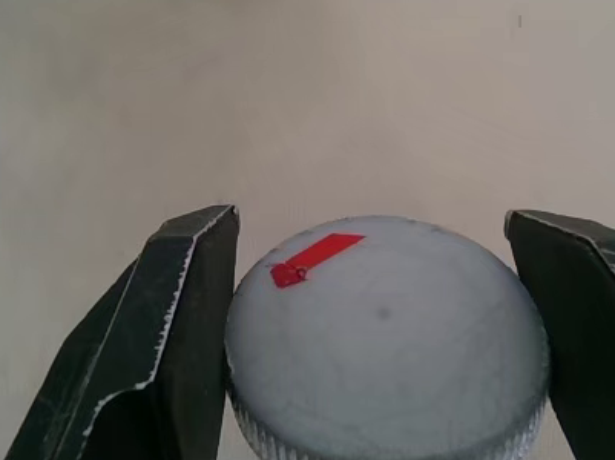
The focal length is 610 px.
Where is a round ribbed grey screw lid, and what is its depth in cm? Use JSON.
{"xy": [388, 344], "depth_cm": 7.8}
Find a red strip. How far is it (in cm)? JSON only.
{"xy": [290, 273], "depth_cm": 8.7}
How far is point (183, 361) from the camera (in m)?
0.065
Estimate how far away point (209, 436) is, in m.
0.073
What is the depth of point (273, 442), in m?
0.072
